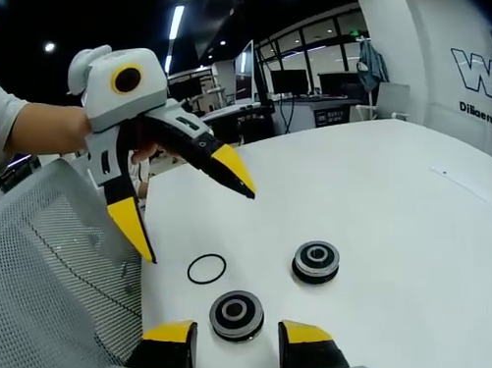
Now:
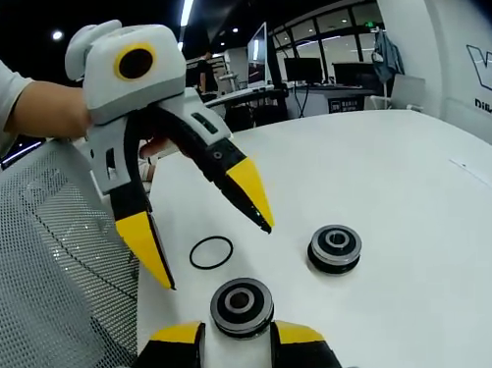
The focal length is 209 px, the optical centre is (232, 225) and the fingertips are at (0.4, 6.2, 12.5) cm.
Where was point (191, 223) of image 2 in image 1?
[185, 240]
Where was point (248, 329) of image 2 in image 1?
[242, 334]
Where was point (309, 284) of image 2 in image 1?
[294, 293]
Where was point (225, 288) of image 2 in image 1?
[222, 299]
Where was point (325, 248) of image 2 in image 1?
[307, 262]
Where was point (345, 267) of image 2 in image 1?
[325, 277]
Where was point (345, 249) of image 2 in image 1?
[324, 262]
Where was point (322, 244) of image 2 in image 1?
[304, 259]
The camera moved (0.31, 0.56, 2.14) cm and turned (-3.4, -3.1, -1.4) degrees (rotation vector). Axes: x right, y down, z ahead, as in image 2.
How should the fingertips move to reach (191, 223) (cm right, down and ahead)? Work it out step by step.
In image 1: (185, 240)
Lens distortion: small
Without the rotation = (185, 240) rotated by (3.4, 3.1, 1.4) degrees = (197, 226)
Shift in x = 197 - 191 = 6 px, too small to triangulate
Depth ≈ 24.5 cm
Right of the camera = (x - centre x) · depth / focal length = (191 - 232) · 24.5 / 209 = -4.8 cm
Down from the camera = (y - centre y) · depth / focal length = (223 - 225) · 24.5 / 209 = -0.2 cm
Offset = (right, down, depth) - fingertips = (-4.8, -0.2, 24.5) - (0.4, 6.2, 12.5) = (-5.2, -6.4, 12.0) cm
Between the fingers? no
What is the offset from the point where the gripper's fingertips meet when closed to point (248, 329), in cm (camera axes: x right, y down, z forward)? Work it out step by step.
In image 1: (242, 334)
Lens distortion: too large to triangulate
Depth ≈ 11.3 cm
Right of the camera ≈ 1.0 cm
Down from the camera ≈ 6.2 cm
Offset = (right, down, depth) - fingertips = (1.0, 6.2, 11.3) - (0.4, 6.2, 12.5) = (0.6, 0.0, -1.2) cm
Between the fingers? yes
